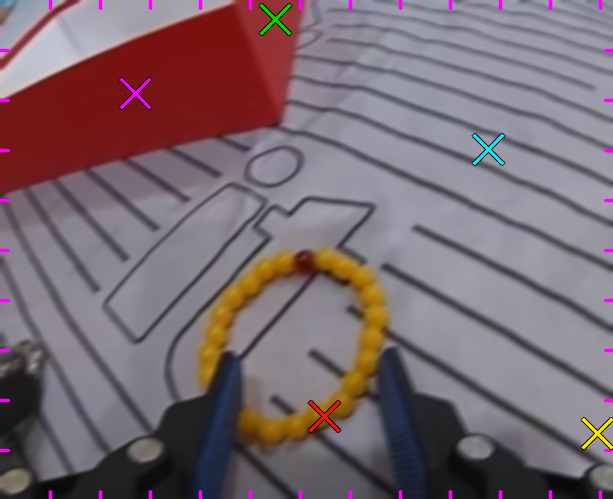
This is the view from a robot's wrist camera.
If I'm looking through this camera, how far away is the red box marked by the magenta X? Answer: 19.5 centimetres
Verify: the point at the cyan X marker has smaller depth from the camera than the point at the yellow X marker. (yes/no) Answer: No
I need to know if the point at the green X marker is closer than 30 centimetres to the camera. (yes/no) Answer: Yes
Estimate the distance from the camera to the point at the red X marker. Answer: 12.2 centimetres
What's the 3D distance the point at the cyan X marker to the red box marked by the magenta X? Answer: 16.0 centimetres
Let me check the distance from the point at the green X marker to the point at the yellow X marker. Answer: 22.8 centimetres
